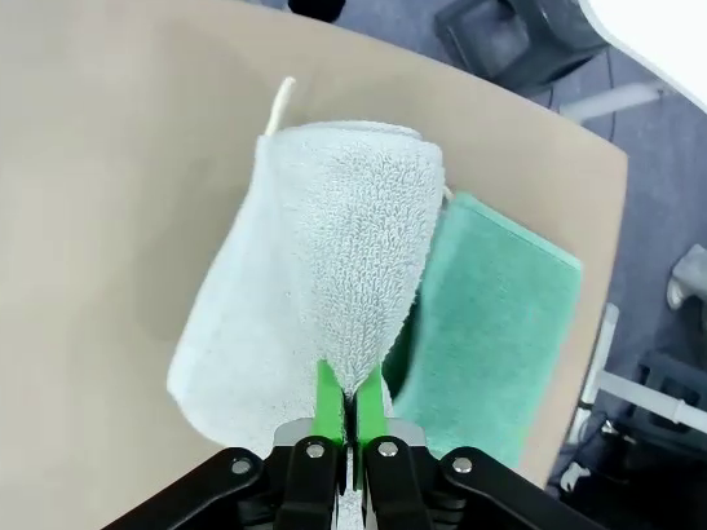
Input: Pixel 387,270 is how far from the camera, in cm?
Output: about 13.2 centimetres
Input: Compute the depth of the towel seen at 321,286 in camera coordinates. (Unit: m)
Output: about 0.135 metres
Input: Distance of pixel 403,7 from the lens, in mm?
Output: about 1253 millimetres
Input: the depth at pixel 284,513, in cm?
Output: about 8.4 centimetres
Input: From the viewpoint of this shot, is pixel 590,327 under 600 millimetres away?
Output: yes
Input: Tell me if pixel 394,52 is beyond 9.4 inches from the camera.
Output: yes
